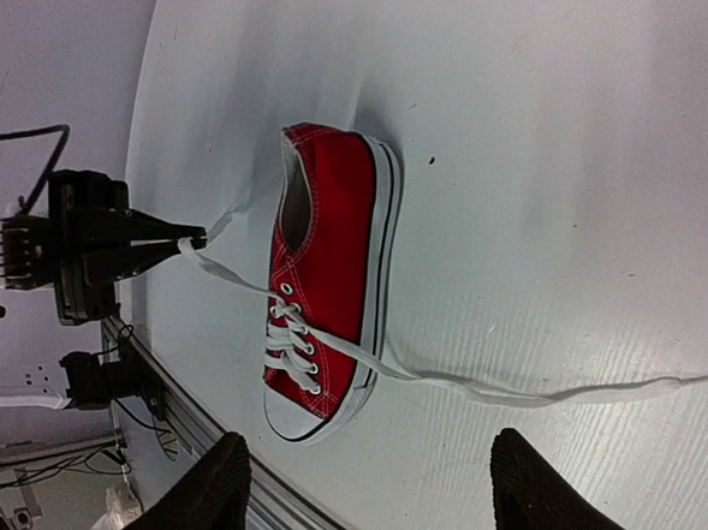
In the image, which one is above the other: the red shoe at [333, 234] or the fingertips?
The red shoe at [333, 234]

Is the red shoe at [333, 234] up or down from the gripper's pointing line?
Down

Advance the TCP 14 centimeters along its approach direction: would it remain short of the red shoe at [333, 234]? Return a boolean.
True

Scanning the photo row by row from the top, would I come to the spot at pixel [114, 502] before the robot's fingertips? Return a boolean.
False

